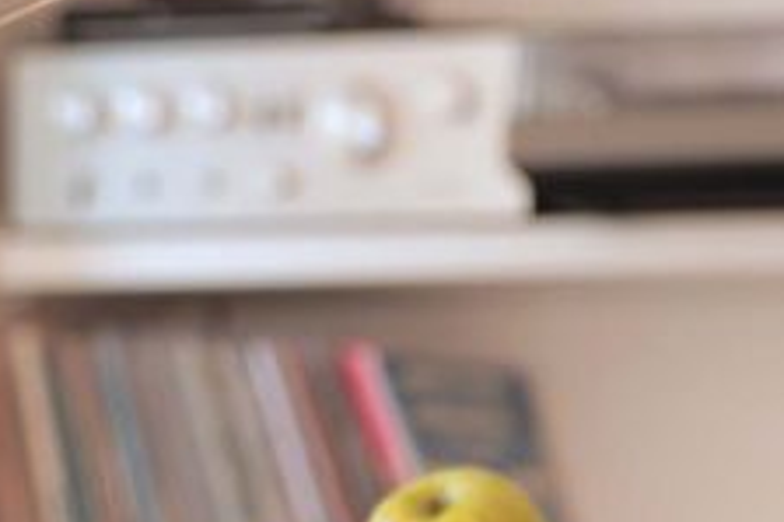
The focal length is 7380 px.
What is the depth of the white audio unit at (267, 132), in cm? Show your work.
Edges: (2, 142), (518, 125)
Physical size ≈ 36.8 cm
Size in the image = √((518 − 2)² + (142 − 125)²) = 516 px
Distance = focal length × physical size / size in the image = 7380 × 36.8 / 516 = 526.3 cm
